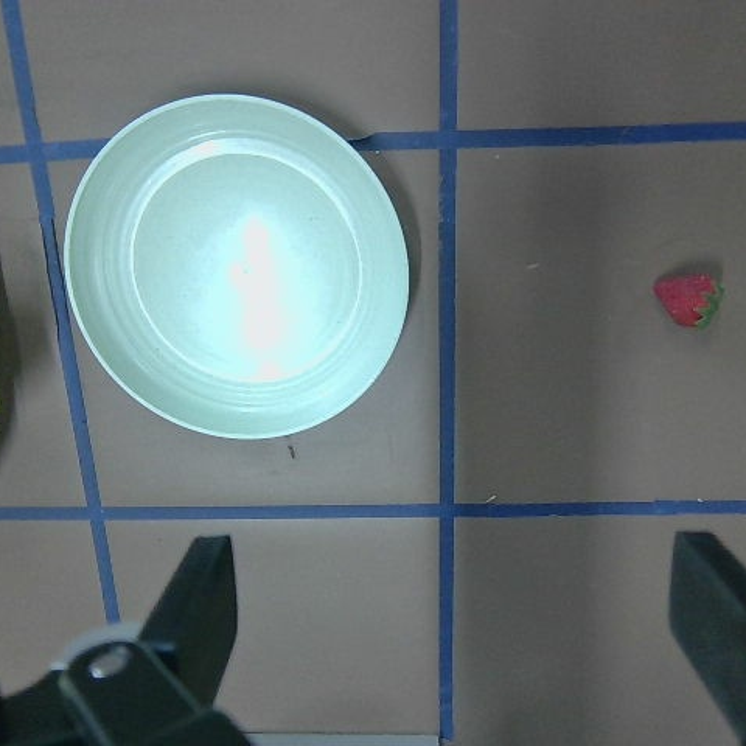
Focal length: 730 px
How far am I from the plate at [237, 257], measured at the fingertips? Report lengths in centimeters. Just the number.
30.9
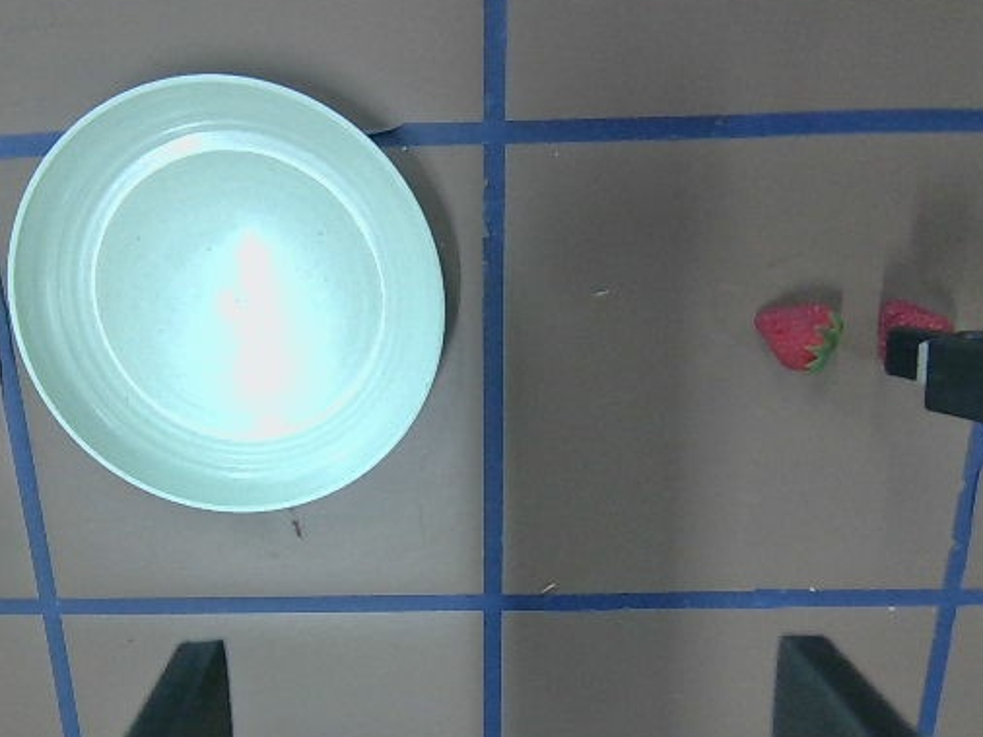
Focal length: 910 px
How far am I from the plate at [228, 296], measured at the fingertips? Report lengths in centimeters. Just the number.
30.5
